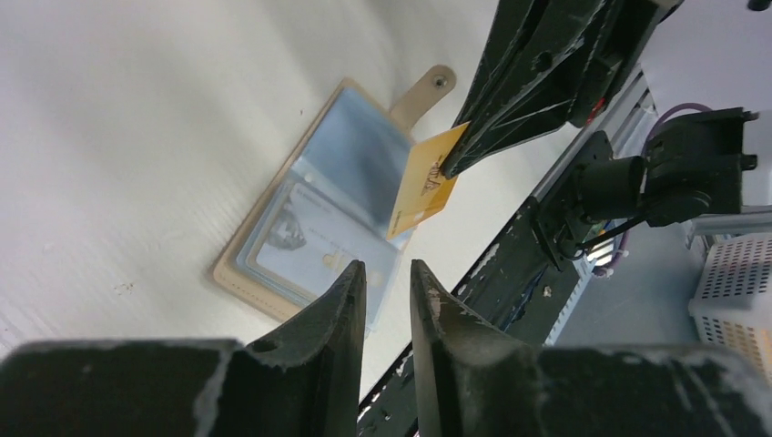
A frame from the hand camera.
Which way, and how far, should the hand shift sideways to be centered on the gold card at pixel (x=424, y=187)?
Right: 2cm
10cm forward along the gripper axis — would that still leave it short of the gold card at pixel (x=424, y=187)?
No
How far forward along the gripper's axis does the white-grey VIP card at pixel (x=317, y=238) sit relative to the gripper's fingertips?
6cm
How much left-right adjustment before the fingers are lined up with the white-grey VIP card at pixel (x=317, y=238)?
Left: 4cm
